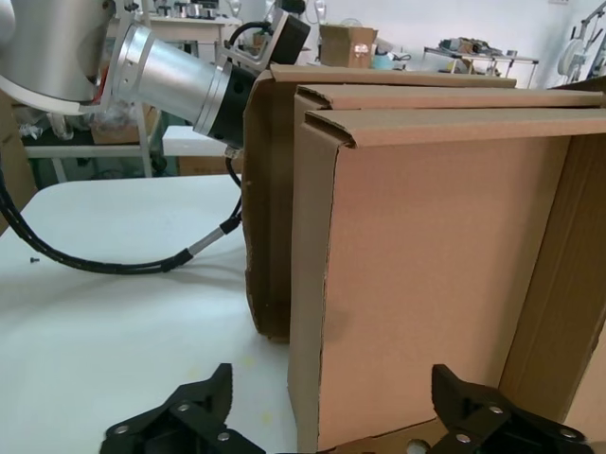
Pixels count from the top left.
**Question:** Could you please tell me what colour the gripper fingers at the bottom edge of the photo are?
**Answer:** The gripper fingers are black.

**Question:** Could you estimate how far the surface at (137, 192) is from the camera?
**Answer:** Roughly 63.0 centimeters.

**Question:** Given the box seen at (435, 255) and the surface at (116, 347), return the one closer to the camera.
**Answer:** The box seen at (435, 255).

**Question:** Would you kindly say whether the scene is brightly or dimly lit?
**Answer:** The scene is brightly lit overall, with softer shadows inside the open box.

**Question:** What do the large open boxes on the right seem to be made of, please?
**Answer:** They seem to be made of corrugated cardboard.

